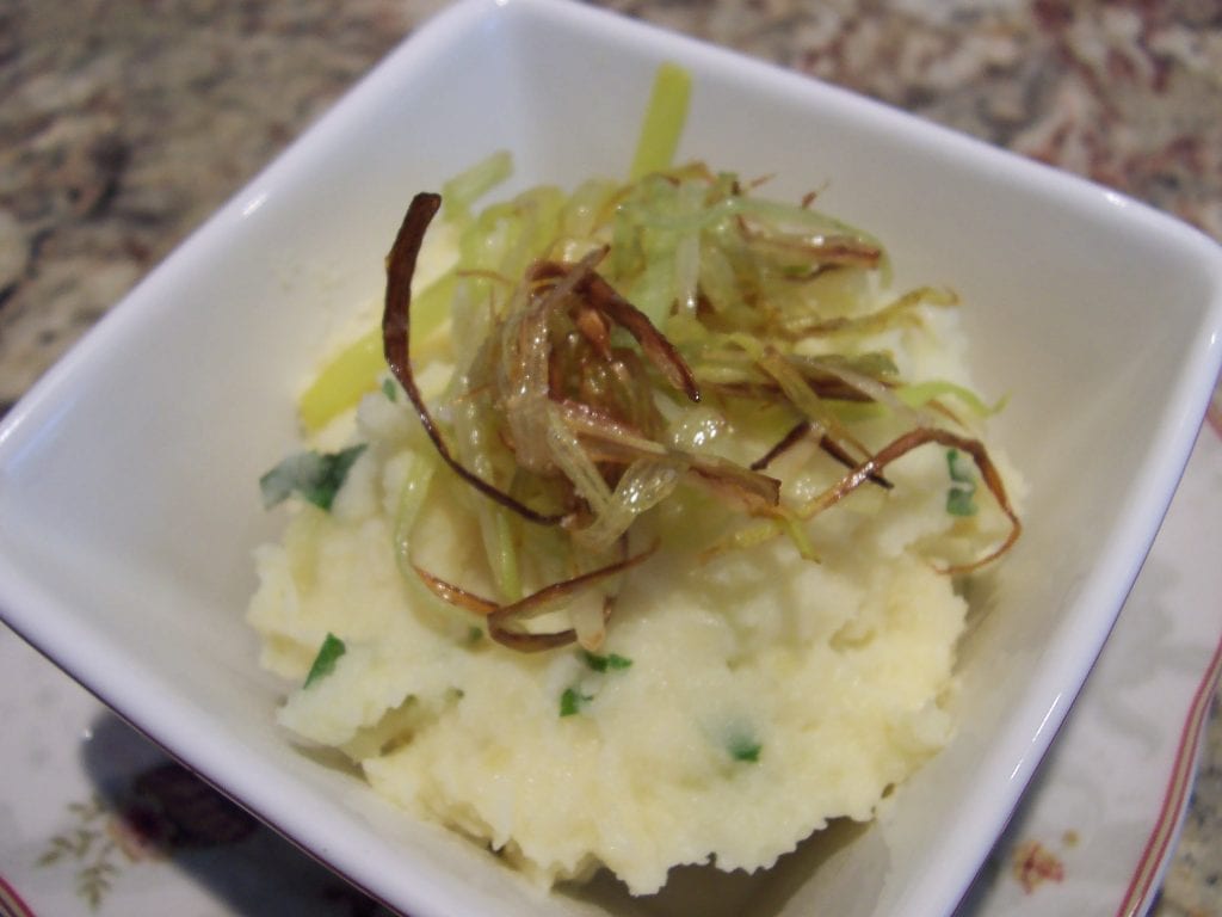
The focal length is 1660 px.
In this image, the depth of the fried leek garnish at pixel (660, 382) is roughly 17.8 cm.
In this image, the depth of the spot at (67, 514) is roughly 18.0 cm.
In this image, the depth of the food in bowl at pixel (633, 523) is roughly 17.6 cm.
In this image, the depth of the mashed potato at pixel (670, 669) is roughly 17.4 cm.
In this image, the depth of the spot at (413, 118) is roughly 21.6 cm.
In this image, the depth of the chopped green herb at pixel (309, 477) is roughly 19.8 cm.
